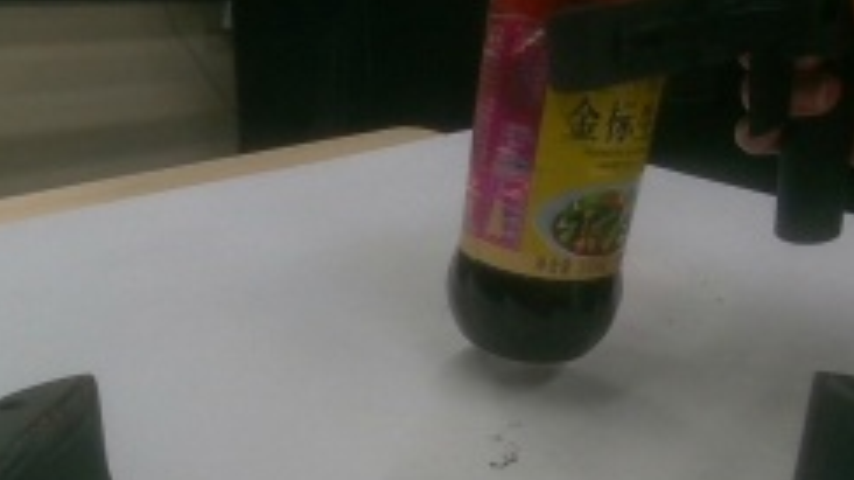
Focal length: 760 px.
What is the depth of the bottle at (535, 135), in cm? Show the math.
Actual size ≈ 5.9 cm
Opposite edges: (473, 122), (644, 158)
Apparent size = √((644 - 473)² + (158 - 122)²) = 175 px
Depth = focal length × actual size / apparent size = 760 × 5.9 / 175 = 25.6 cm
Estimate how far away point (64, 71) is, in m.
1.562
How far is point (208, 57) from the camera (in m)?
1.836
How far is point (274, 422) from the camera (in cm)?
27.4
